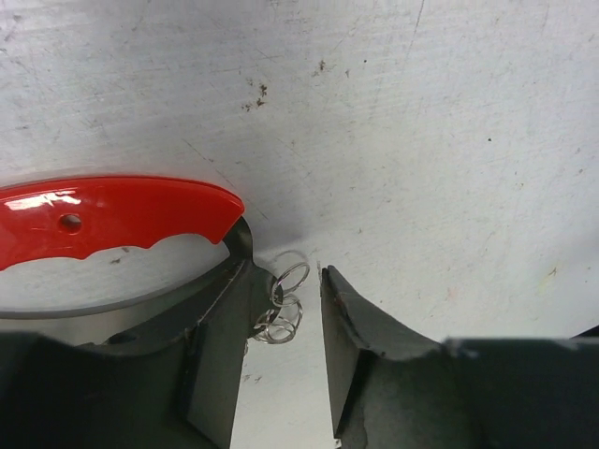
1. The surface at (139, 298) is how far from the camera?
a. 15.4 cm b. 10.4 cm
a
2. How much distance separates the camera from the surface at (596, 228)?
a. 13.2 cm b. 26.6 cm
b
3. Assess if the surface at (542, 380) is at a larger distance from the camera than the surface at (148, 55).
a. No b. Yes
a
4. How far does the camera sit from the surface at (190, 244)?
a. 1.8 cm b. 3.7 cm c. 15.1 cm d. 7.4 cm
c
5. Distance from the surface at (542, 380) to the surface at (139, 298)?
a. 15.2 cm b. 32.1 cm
a
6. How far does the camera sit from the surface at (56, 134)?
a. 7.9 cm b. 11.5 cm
b
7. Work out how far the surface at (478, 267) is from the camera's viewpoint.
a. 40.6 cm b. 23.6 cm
b
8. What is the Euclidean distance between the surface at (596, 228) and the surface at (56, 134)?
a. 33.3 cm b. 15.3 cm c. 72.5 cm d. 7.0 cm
a
